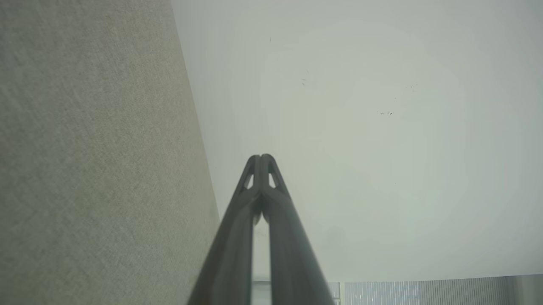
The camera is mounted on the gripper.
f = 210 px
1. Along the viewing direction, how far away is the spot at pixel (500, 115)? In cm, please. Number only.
61.5
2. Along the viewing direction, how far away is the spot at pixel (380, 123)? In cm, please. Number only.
64.2
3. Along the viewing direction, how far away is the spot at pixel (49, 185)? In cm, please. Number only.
12.8
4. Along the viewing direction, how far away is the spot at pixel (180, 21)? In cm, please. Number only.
47.7
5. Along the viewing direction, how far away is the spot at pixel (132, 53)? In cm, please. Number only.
20.6
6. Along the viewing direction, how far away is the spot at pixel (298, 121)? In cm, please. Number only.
63.2
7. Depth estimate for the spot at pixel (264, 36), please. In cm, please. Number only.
49.9
